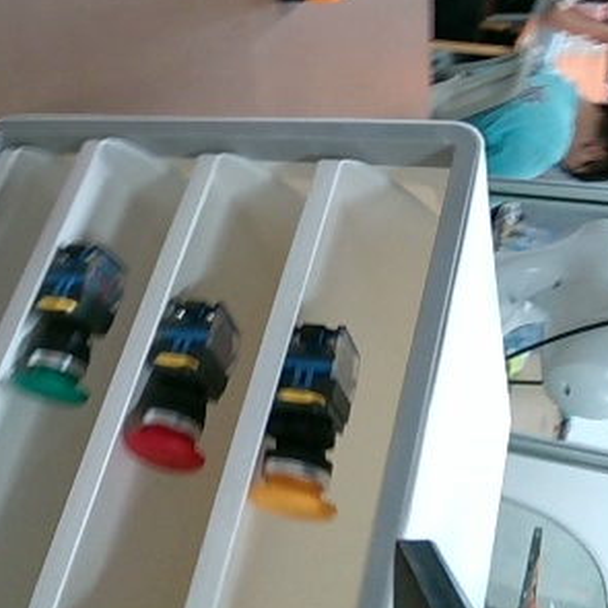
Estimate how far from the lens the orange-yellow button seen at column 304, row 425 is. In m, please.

0.328 m.

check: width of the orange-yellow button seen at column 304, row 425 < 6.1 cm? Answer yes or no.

Yes.

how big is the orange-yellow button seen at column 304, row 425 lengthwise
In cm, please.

7.9 cm.

